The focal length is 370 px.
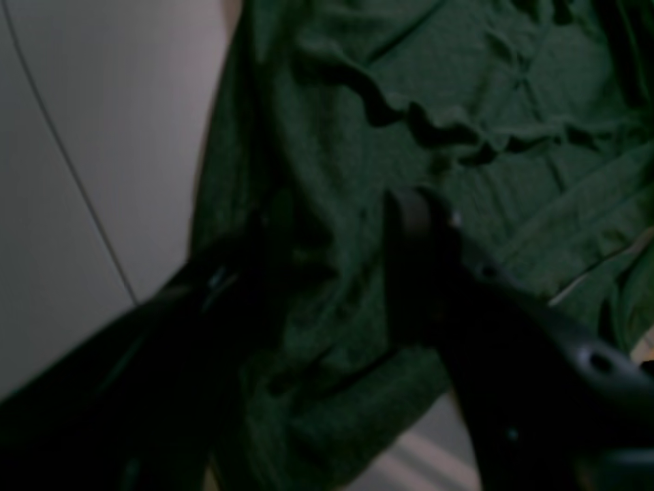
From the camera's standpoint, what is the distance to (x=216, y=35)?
188 millimetres

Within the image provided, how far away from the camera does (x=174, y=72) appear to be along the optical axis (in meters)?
0.176

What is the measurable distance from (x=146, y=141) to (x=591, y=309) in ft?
0.904

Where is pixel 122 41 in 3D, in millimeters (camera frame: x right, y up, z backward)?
(-91, 91, -171)

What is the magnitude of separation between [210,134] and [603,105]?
0.319 m

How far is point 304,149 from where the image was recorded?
0.180m

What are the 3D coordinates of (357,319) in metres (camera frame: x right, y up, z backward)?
(0.015, -0.036, -0.178)

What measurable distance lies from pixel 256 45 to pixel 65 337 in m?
0.151

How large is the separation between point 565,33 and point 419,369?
0.310 m

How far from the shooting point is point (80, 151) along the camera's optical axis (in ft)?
0.507

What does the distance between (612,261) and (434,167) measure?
0.523ft

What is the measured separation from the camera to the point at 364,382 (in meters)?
0.176

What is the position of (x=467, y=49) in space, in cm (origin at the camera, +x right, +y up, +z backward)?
(9.7, 13.5, -25.0)

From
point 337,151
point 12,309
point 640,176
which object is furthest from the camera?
point 640,176

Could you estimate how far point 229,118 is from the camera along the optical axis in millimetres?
178

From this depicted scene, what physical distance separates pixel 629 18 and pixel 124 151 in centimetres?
45.1

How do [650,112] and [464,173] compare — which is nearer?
[464,173]

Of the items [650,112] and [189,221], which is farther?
[650,112]

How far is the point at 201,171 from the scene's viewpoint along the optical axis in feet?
0.556

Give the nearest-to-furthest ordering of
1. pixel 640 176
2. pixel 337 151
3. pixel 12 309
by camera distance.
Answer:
pixel 12 309 < pixel 337 151 < pixel 640 176

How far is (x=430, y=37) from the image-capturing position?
239 mm

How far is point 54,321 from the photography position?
138 mm

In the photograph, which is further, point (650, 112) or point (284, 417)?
point (650, 112)
